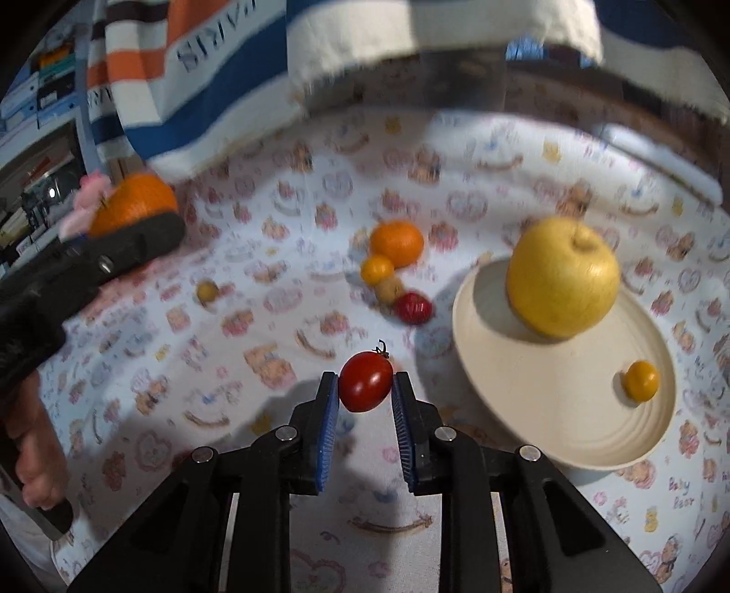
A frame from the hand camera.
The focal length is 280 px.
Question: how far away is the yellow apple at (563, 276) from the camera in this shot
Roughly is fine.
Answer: 14 centimeters

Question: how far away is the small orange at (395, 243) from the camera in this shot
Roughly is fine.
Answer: 24 centimeters

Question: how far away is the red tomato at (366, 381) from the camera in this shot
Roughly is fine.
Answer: 11 centimeters

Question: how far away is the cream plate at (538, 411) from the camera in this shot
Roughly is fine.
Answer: 14 centimeters

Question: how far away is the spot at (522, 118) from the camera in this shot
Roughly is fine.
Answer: 16 centimeters

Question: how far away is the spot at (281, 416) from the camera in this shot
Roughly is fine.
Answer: 16 centimeters

